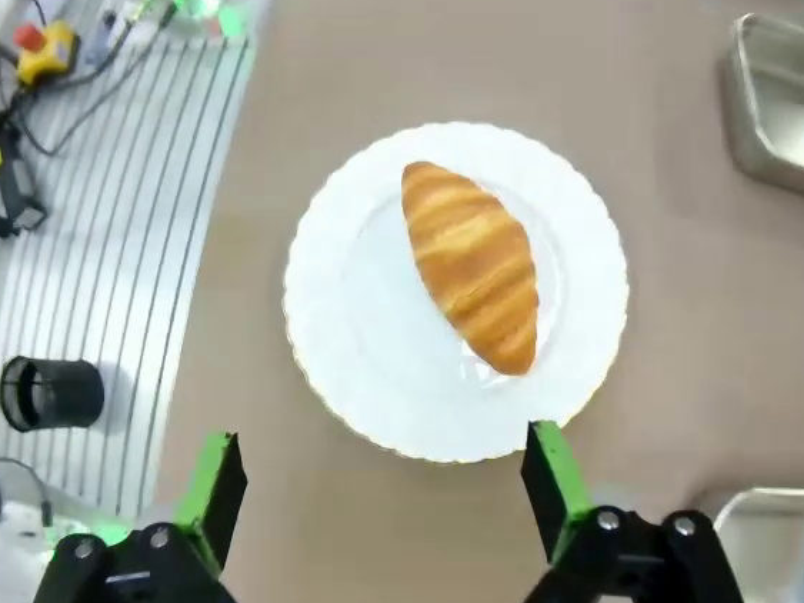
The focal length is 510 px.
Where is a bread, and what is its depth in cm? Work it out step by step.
Location: (473, 266)
Edge pixels: (453, 172), (500, 373)
Size in the image = sqrt((500 - 453)^2 + (373 - 172)^2) = 206 px
Actual size ≈ 12.6 cm
Distance = focal length * actual size / size in the image = 510 * 12.6 / 206 = 31.2 cm
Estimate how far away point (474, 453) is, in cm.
30.1
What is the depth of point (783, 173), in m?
0.262
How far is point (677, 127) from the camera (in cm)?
31.5
